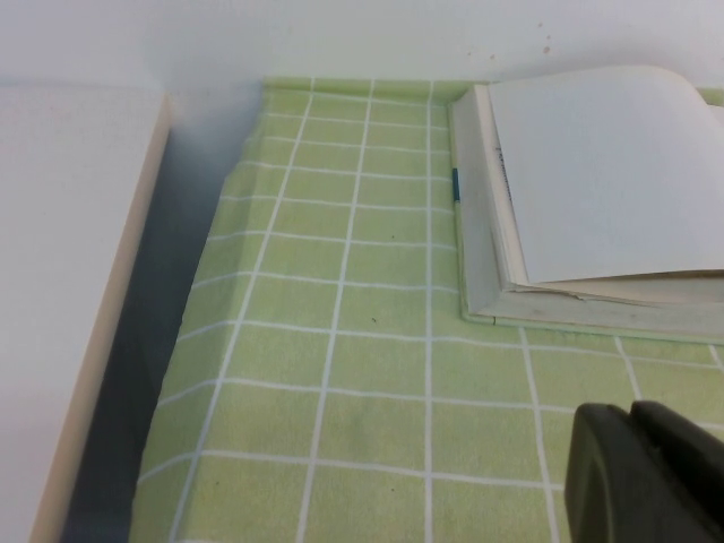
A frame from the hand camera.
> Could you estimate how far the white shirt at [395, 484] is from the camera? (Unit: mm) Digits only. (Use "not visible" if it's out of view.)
not visible
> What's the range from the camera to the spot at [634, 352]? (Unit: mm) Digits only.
377
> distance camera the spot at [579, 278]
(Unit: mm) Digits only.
358
